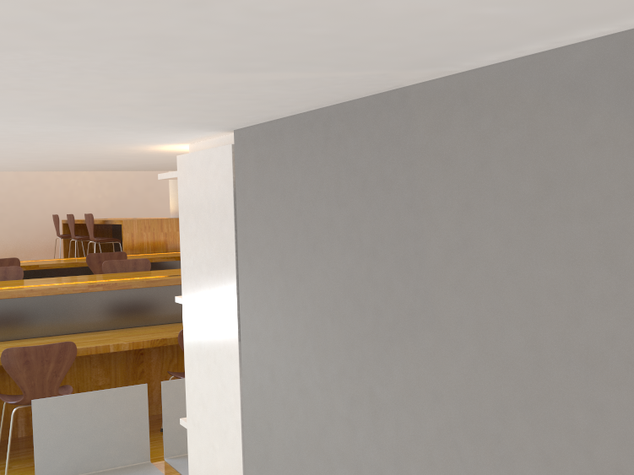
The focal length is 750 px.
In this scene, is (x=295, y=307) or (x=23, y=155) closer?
(x=295, y=307)

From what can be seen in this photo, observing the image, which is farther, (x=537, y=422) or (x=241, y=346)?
(x=241, y=346)

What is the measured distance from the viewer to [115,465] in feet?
9.84

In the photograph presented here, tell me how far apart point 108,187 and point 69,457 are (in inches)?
362

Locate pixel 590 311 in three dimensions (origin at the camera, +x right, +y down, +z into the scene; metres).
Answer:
(0.30, 0.08, 0.82)

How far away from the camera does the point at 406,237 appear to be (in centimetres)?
110

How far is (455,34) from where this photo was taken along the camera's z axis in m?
0.76

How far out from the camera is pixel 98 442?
2964 mm

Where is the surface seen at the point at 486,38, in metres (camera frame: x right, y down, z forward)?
(0.17, -0.21, 0.78)

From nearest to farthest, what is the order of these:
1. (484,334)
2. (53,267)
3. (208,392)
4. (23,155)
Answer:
(484,334) < (208,392) < (23,155) < (53,267)

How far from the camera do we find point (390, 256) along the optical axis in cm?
113

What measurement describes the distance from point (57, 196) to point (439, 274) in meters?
11.0

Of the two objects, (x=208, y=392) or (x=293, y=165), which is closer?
(x=293, y=165)

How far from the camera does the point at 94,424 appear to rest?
2.96m

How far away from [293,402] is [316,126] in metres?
0.52

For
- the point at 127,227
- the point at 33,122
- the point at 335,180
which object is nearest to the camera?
the point at 335,180

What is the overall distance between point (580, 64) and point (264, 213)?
2.58ft

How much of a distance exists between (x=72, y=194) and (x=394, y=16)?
1137cm

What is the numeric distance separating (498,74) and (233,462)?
3.68 feet

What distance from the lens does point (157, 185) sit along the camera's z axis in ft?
39.6

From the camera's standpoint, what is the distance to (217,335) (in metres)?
1.73

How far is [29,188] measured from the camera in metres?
11.1

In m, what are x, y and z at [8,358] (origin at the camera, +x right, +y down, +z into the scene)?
(-1.61, 0.63, 3.84)
